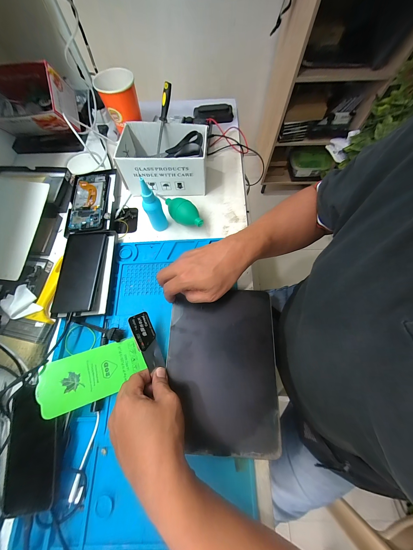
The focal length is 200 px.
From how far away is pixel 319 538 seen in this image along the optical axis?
79.5 centimetres

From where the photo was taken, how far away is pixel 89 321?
1.165 feet

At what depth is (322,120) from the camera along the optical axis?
0.95 meters

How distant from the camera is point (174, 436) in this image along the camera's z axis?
223mm

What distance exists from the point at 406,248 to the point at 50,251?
568 mm

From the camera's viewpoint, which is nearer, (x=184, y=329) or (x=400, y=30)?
(x=184, y=329)

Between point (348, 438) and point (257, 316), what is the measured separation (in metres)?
0.20

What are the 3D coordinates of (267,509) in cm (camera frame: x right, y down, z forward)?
(8.2, 31.5, 26.6)

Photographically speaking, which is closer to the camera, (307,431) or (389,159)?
(389,159)

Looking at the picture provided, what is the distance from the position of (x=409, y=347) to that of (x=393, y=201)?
0.14m

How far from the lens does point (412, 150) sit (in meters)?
0.19

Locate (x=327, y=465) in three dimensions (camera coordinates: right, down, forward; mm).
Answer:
(243, 381, 396)

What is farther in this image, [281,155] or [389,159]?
[281,155]

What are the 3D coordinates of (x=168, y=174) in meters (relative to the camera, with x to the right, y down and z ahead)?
(-0.079, -0.207, 0.407)

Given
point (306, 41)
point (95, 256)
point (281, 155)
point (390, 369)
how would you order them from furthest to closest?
point (281, 155) → point (306, 41) → point (95, 256) → point (390, 369)

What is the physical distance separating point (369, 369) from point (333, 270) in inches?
4.59

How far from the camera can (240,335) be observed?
0.34m

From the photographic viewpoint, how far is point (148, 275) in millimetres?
391

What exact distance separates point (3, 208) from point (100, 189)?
0.20m

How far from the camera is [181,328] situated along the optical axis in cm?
34.3

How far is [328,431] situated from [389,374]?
0.613 ft

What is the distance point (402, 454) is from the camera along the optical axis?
0.18m

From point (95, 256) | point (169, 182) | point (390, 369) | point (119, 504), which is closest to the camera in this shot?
point (390, 369)
